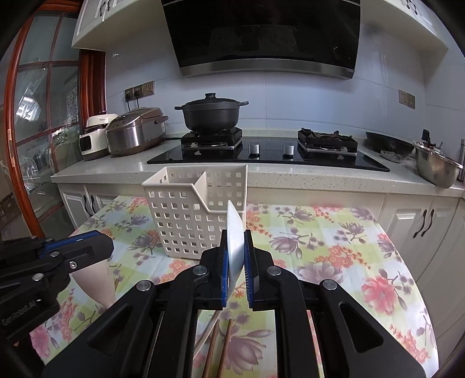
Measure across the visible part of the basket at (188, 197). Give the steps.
Physical size ~ 16.2 cm
Opposite edges: (194, 163), (194, 258)
Apparent size = 258 - 163 = 95 px
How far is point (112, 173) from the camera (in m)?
0.49
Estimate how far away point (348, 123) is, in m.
0.81
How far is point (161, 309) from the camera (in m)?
0.06
